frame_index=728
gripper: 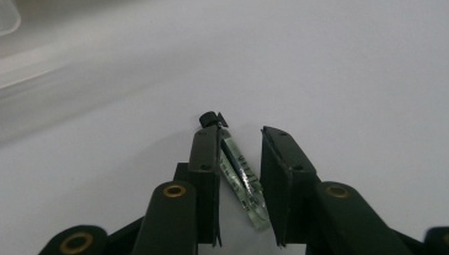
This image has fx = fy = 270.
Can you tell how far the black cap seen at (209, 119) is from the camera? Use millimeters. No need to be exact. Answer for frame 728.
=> 121 mm.
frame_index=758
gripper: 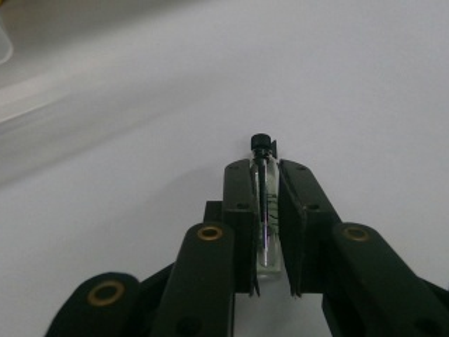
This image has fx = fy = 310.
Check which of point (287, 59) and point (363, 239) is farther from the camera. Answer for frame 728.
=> Point (287, 59).
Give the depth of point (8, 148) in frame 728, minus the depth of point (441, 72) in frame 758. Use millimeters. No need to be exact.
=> -49 mm.
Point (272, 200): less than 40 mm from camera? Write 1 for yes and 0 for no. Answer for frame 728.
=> 0
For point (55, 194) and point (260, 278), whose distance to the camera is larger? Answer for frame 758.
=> Point (55, 194).
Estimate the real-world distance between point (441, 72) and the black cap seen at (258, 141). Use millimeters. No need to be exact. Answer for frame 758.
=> 121 mm.
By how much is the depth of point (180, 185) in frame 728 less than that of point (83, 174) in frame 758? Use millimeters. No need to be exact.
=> 52 mm.
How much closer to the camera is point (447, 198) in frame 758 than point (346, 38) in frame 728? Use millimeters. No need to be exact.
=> 41 mm.
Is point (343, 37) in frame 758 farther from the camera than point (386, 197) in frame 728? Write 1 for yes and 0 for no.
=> 1
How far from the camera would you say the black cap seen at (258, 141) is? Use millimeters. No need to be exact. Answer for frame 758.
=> 104 mm.
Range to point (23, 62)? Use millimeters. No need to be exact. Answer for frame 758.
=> 145 mm.
